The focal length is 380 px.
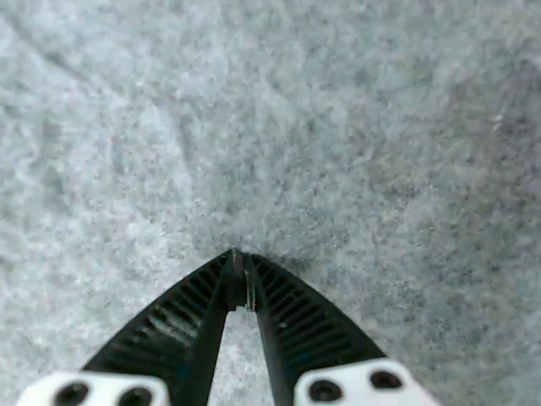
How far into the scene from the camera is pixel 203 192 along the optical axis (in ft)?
0.371

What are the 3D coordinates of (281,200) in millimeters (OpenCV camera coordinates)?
(6, 1, 114)

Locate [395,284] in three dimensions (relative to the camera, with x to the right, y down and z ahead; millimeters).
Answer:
(43, 27, 122)

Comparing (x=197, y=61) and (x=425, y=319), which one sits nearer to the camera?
(x=197, y=61)

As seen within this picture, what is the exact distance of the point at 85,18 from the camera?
3.93 inches

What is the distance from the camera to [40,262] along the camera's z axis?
0.122 m

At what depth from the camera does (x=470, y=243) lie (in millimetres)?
117

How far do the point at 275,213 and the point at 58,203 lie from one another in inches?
2.54

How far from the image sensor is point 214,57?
4.02 inches

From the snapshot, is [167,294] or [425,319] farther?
[425,319]

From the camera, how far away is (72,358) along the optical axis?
0.133 meters

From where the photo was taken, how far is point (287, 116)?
0.349ft

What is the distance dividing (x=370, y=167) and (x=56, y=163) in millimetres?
91

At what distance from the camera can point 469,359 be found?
0.424 feet

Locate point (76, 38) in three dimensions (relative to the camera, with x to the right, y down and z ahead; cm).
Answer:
(-4.8, -4.2, 10.1)

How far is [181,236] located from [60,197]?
3.7 cm

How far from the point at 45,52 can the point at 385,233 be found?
108 millimetres

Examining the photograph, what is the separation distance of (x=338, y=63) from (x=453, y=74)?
0.100 feet

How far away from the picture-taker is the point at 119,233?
4.64 inches

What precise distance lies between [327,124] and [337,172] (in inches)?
0.55
